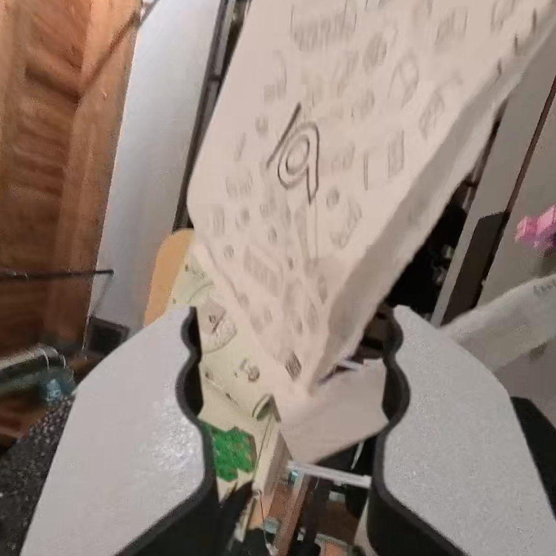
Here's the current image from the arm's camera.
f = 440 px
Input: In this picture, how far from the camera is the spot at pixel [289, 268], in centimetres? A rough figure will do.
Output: That's 19 cm.
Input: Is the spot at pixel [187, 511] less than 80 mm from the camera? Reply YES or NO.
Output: YES
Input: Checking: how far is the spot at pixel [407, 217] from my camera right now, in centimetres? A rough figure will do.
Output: About 15 cm.
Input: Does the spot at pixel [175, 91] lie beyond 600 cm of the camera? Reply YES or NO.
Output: NO
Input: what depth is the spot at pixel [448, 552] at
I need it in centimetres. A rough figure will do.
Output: Maybe 6 cm.
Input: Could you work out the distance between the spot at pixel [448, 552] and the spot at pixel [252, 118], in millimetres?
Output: Best guess: 199 mm.
